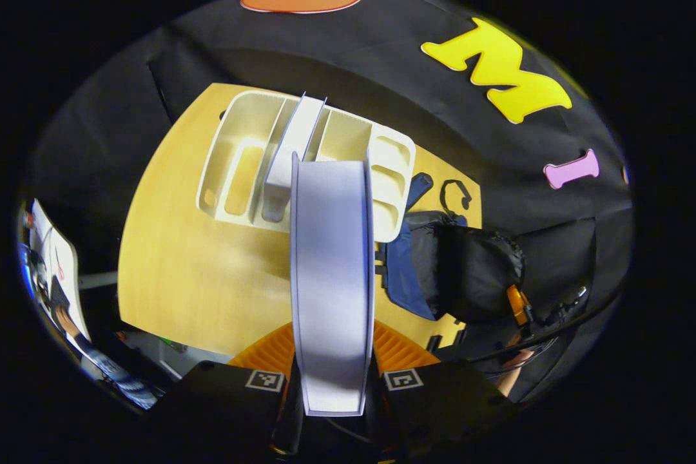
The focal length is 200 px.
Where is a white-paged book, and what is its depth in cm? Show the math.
Pixel: (332, 231)
Edge pixels: (291, 287), (373, 287)
Size in the image = 373 - 291 = 82 px
Actual size ≈ 3.7 cm
Depth = focal length × actual size / size in the image = 200 × 3.7 / 82 = 9.0 cm
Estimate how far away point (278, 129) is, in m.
0.305
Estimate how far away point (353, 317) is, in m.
0.088
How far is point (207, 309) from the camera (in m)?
0.343
